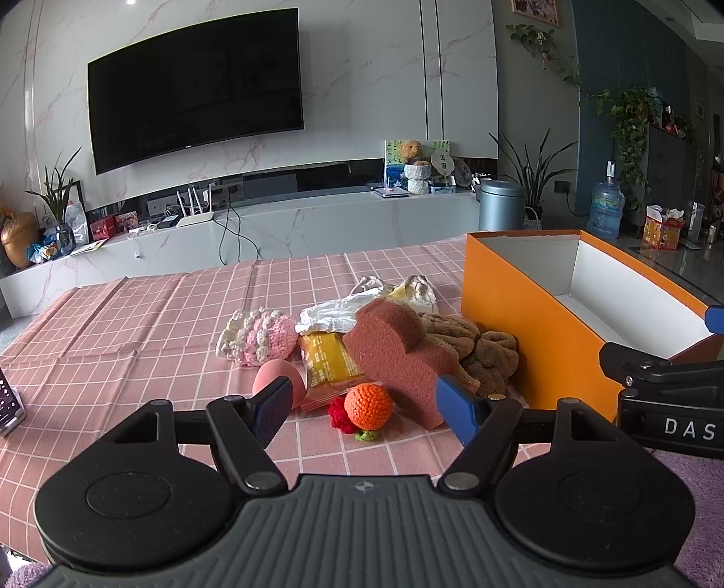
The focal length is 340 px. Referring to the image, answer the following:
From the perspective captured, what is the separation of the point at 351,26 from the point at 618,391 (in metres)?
1.991

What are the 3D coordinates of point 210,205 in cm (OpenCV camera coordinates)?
(-82.5, -52.1, 164.0)

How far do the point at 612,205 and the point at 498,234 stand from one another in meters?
2.309

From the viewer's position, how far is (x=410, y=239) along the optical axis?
69.74 inches

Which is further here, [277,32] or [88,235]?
[88,235]

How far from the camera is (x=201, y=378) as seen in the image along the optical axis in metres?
0.364

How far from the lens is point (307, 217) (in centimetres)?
161.3

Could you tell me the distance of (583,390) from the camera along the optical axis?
221 mm

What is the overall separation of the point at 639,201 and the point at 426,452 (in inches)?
113.40

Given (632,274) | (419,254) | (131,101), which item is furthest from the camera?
(131,101)

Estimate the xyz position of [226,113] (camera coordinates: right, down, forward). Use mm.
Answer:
(-687, -952, 1414)

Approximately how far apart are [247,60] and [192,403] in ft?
5.534

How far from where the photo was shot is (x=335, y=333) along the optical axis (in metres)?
0.364

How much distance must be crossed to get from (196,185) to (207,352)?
1590 millimetres

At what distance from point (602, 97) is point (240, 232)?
8.541 feet

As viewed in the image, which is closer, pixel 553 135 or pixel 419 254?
pixel 419 254

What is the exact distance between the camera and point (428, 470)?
0.830 ft

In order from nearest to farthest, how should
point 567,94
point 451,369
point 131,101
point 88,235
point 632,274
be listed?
point 451,369, point 632,274, point 131,101, point 88,235, point 567,94

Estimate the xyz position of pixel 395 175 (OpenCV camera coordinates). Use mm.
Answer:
(185, -720, 1819)

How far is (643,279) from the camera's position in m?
0.329

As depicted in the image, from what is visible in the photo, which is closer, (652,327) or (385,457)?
(385,457)

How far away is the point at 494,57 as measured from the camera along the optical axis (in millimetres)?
1571

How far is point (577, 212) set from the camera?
218.0cm
